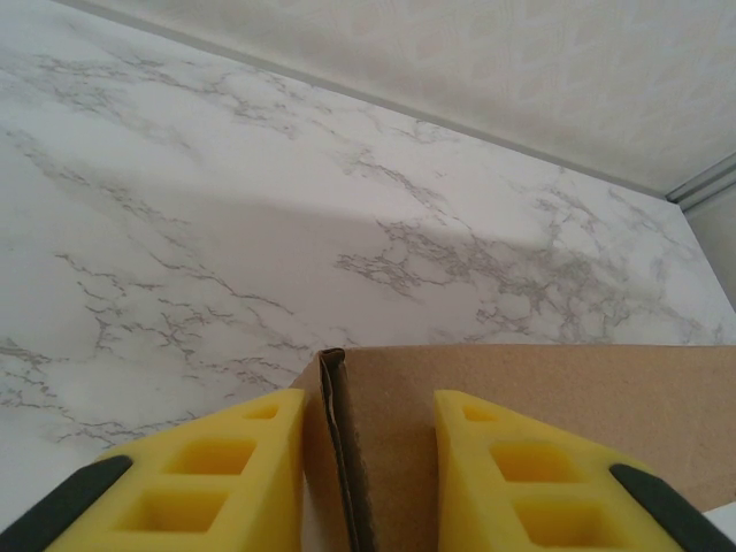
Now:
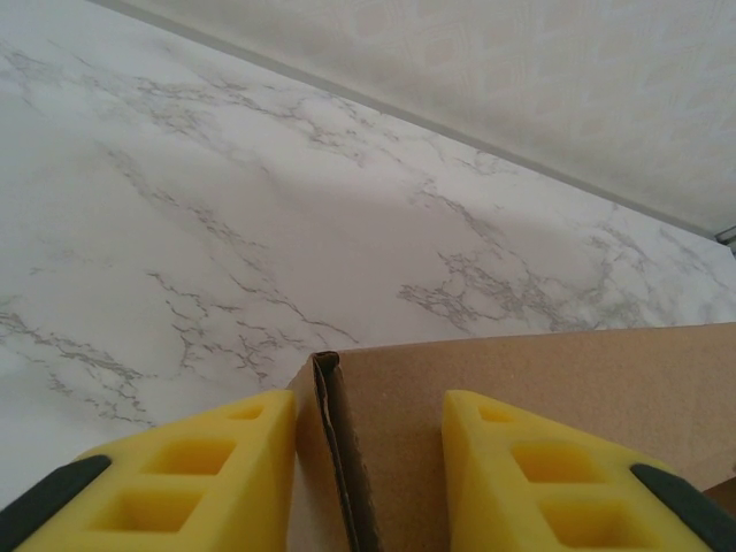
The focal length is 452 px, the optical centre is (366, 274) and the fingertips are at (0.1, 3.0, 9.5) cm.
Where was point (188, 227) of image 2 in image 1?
[100, 206]
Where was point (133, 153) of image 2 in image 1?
[36, 133]
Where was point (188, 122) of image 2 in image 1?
[98, 100]
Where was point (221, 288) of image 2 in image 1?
[140, 266]
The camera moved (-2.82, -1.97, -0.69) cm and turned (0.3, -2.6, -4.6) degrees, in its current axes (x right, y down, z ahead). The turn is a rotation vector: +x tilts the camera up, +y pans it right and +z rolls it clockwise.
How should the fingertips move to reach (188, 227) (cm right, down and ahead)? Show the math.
In image 1: (100, 206)
Lens distortion: small
With the camera's turn undone = (100, 206) rotated by (-0.3, 2.6, 4.6) degrees = (133, 190)
Shift in x = 133 - 188 = -55 px
Pixels from centre = 133 - 366 = -233 px
Depth = (focal length · move right - pixels from centre · move ahead) / shift = (452 · (-2.82) - (-233) · (-0.69)) / (-55) = (-1274.64 - 160.77) / (-55) = -1435.41 / (-55) = 26.1 cm
Right of the camera = (x - centre x) · depth / focal length = (188 - 366) · 26.1 / 452 = -10.3 cm
Down from the camera = (y - centre y) · depth / focal length = (227 - 274) · 26.1 / 452 = -2.7 cm
From the fingertips = (right, down, depth) - fingertips = (-10.3, -2.7, 26.1) - (0.1, 3.0, 9.5) = (-10.4, -5.7, 16.6) cm
Between the fingers? no
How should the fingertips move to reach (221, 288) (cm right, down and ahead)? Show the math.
In image 1: (140, 266)
Lens distortion: small
With the camera's turn undone = (140, 266) rotated by (-0.3, 2.6, 4.6) degrees = (166, 252)
Shift in x = 166 - 221 = -55 px
Pixels from centre = 166 - 366 = -200 px
Depth = (focal length · move right - pixels from centre · move ahead) / shift = (452 · (-2.82) - (-200) · (-0.69)) / (-55) = (-1274.64 - 138) / (-55) = -1412.64 / (-55) = 25.7 cm
Right of the camera = (x - centre x) · depth / focal length = (221 - 366) · 25.7 / 452 = -8.2 cm
Down from the camera = (y - centre y) · depth / focal length = (288 - 274) · 25.7 / 452 = 0.8 cm
From the fingertips = (right, down, depth) - fingertips = (-8.2, 0.8, 25.7) - (0.1, 3.0, 9.5) = (-8.3, -2.2, 16.2) cm
Between the fingers? no
